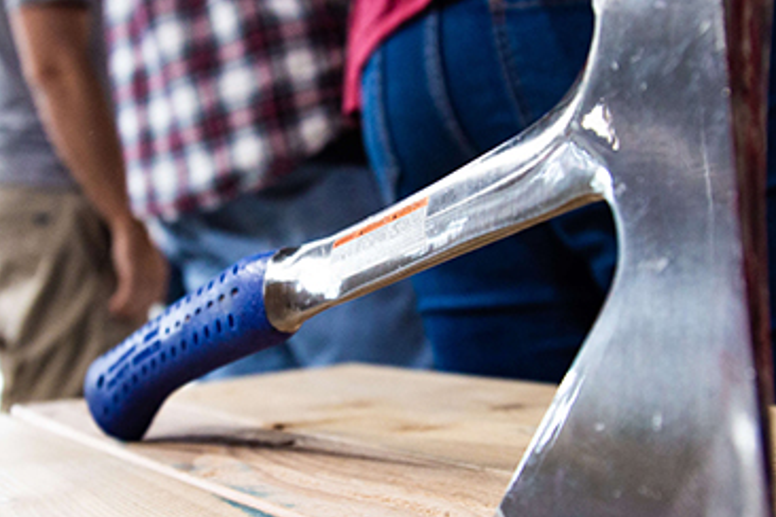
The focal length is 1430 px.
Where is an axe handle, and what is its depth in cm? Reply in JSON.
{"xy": [346, 268], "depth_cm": 37.9}
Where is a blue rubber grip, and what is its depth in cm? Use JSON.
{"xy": [181, 348], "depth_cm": 45.5}
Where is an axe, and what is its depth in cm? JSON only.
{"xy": [671, 308], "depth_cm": 29.8}
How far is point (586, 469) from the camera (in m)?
0.309
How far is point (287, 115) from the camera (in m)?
0.678
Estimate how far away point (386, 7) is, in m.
0.512
